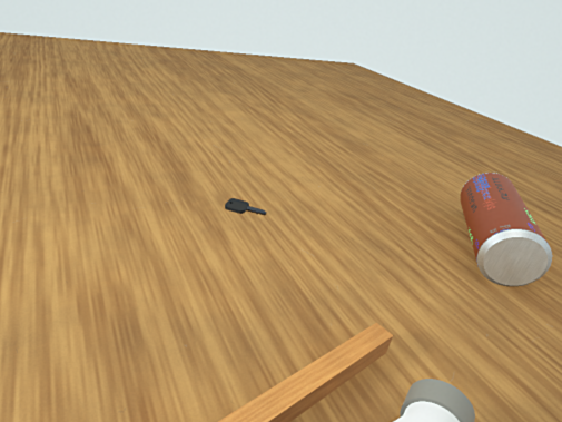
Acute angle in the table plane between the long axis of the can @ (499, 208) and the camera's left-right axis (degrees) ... 75
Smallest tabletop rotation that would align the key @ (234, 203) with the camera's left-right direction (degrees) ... 15
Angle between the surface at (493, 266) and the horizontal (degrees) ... 90
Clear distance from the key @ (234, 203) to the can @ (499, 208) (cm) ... 18.1
